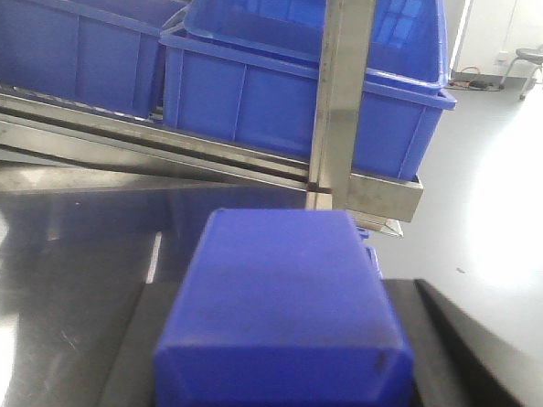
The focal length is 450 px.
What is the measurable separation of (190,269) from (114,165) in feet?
2.277

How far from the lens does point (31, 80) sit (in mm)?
790

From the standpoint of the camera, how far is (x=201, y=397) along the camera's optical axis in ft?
0.233

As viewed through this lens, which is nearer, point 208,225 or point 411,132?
point 208,225

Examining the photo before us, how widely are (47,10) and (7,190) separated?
307mm

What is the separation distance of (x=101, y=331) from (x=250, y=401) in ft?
1.260

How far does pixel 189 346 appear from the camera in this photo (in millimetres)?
70

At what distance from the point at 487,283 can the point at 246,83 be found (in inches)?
58.31

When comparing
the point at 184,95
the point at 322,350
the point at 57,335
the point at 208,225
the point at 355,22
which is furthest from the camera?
the point at 184,95

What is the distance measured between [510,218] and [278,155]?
77.06 inches

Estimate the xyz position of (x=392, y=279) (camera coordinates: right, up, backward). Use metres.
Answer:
(0.029, -0.018, -0.109)

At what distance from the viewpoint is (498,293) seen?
1744 millimetres

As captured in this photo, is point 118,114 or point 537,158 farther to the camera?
point 537,158

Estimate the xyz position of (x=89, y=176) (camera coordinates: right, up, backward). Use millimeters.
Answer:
(-283, 43, -709)

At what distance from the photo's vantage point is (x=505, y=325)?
158.6 centimetres

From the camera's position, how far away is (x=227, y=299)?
0.082 metres

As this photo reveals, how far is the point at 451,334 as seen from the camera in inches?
3.37

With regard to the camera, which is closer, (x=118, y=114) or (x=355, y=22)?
(x=355, y=22)

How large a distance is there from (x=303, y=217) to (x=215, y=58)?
0.644m

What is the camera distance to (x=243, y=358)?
7.0 centimetres

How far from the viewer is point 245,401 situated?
7.1 cm

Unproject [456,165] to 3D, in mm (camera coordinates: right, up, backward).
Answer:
(1183, 246, -2871)

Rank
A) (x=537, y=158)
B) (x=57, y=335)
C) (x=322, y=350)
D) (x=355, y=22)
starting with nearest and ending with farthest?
(x=322, y=350)
(x=57, y=335)
(x=355, y=22)
(x=537, y=158)
